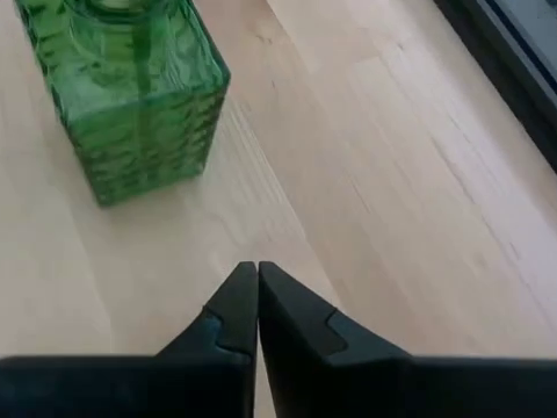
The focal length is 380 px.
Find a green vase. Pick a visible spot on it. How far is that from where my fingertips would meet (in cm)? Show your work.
Where the fingertips would meet: pixel (260, 274), depth ≈ 10.9 cm
Green vase: pixel (122, 94), depth ≈ 10.3 cm
Ahead = object depth - fingertip depth = 10.3 - 10.9 = -0.6 cm
Right of the fingertips ≈ -3.8 cm
Down from the fingertips ≈ -5.0 cm
Straight-line distance = √(ahead² + right² + down²) = √((-0.6)² + (-3.8)² + (-5.0)²) = 6.3 cm
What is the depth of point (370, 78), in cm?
21.1
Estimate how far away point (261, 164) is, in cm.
18.2
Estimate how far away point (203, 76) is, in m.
0.108
